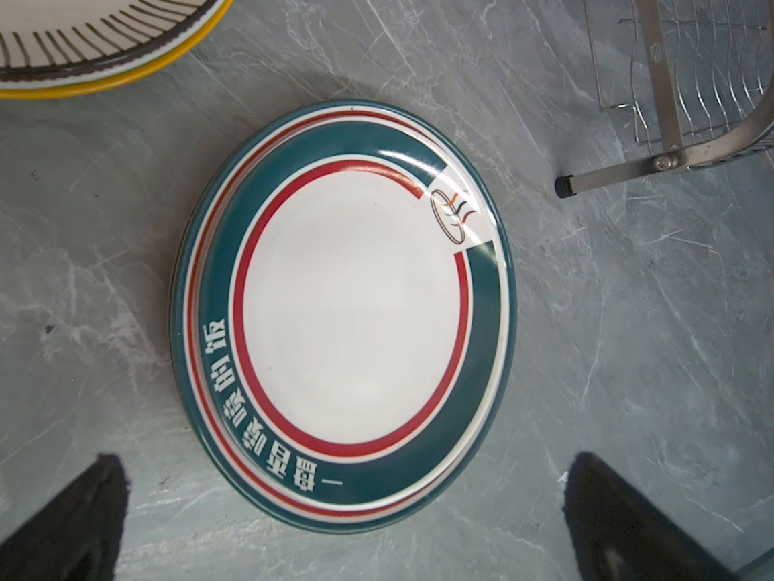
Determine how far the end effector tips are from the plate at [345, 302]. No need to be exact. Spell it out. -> one hundred forty-two millimetres
